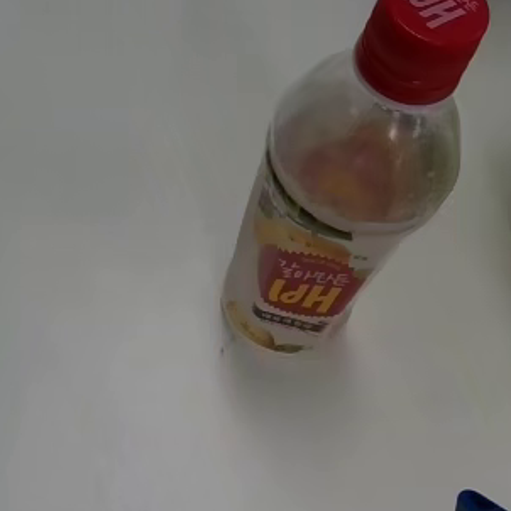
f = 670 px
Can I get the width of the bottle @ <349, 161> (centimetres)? 6.3
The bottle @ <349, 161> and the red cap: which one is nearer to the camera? red cap
